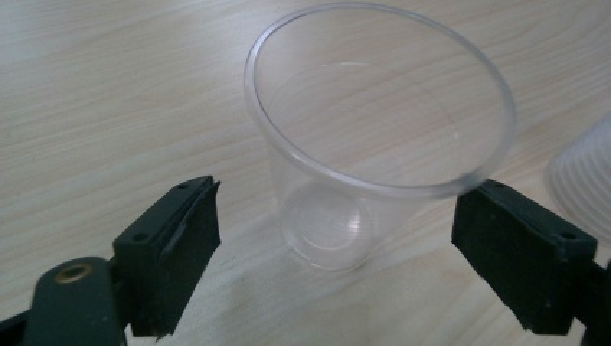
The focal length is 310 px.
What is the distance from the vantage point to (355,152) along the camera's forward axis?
0.186m

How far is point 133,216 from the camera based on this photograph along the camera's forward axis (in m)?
0.153

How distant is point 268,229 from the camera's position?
15.6 cm

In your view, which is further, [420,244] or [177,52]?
[177,52]

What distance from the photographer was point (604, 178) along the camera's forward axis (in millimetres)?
153

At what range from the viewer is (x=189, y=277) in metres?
0.080

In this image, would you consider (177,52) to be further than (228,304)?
Yes

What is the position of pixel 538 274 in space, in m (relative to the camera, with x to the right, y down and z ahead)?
(0.050, 0.022, 0.067)

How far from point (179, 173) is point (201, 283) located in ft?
0.197

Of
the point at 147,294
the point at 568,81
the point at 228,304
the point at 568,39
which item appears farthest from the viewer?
the point at 568,39

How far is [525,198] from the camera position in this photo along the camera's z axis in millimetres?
80

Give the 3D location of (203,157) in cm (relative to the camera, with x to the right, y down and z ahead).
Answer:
(-5.7, -0.9, 17.4)

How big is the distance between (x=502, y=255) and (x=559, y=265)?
0.015m

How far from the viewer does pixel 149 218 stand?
7.3cm

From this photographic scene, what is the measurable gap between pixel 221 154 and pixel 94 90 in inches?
3.70

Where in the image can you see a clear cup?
[378, 130]

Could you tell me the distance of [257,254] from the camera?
14.9 cm

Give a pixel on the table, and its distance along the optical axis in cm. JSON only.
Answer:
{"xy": [108, 87], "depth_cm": 19.4}
